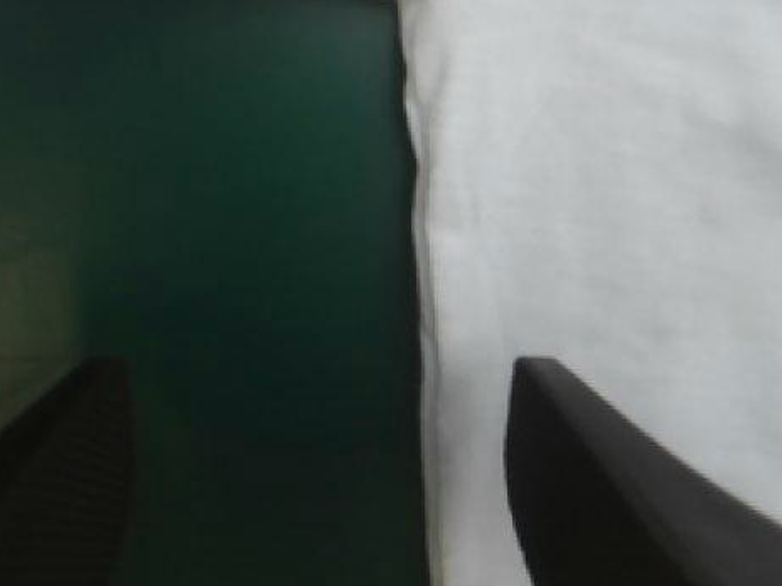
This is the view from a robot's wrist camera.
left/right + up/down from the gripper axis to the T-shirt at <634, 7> Right 49mm, then up 53mm.
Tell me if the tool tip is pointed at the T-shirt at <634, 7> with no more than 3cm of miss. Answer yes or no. No.
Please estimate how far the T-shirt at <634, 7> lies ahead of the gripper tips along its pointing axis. 35mm.
